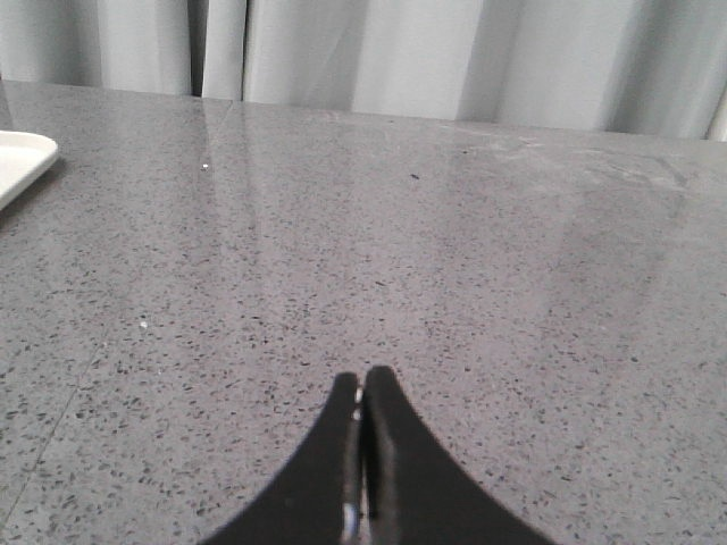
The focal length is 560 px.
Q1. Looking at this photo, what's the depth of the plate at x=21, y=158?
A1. 385 millimetres.

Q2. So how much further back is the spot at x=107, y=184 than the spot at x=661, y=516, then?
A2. 185 millimetres.

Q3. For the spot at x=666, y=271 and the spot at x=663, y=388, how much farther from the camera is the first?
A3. 101 millimetres.

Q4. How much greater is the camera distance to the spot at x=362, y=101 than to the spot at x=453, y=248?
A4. 305 millimetres.

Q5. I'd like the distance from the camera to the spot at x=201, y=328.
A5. 249 millimetres.

